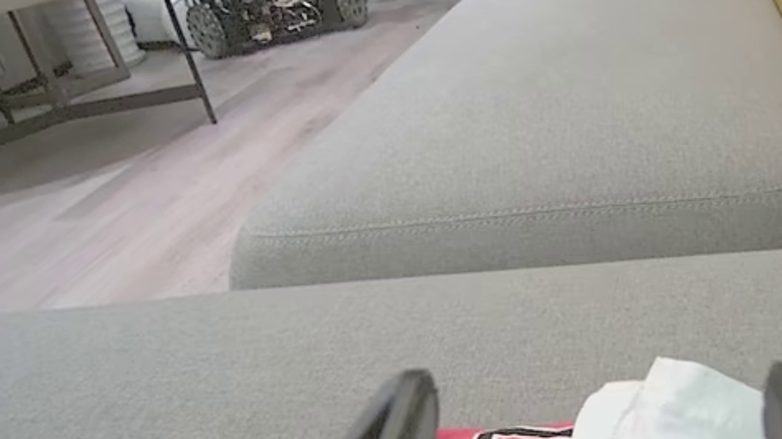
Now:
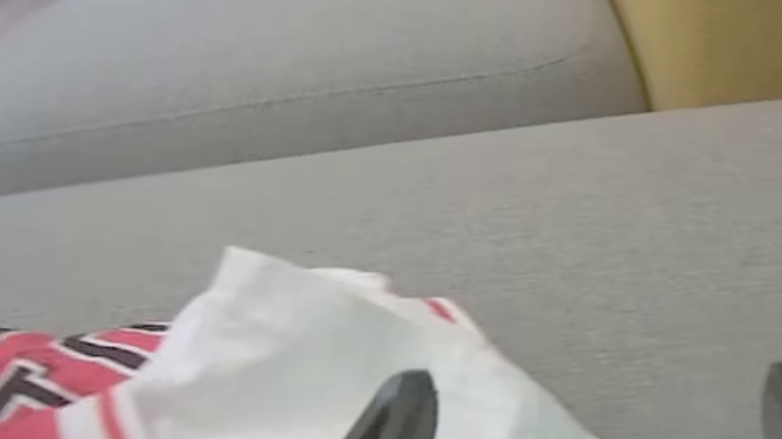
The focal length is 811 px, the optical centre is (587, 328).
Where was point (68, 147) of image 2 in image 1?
[361, 241]
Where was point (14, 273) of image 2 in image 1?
[365, 355]
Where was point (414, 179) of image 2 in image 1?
[701, 296]
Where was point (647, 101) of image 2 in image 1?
out of view
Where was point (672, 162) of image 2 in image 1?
out of view
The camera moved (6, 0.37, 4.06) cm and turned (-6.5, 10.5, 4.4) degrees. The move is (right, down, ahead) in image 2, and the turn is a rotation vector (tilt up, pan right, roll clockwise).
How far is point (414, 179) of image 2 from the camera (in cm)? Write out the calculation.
Match in image 1: (701, 296)
Lens distortion: small
With the camera's turn undone = (701, 296) rotated by (6.5, -10.5, -4.4) degrees = (546, 201)
Parallax in x = 546 − 414 = 132 px
Pixels from centre = 546 − 587 = -41 px
Depth = (focal length × move right − pixels from centre × move ahead) / parallax = (811 × 6 − (-41) × 4.06) / 132 = (4866 − (-166.46)) / 132 = 5032.46 / 132 = 38.1 cm
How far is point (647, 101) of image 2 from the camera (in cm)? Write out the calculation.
Match in image 1: out of view, so can't triangulate
Depth by eye ≈ 66.3 cm
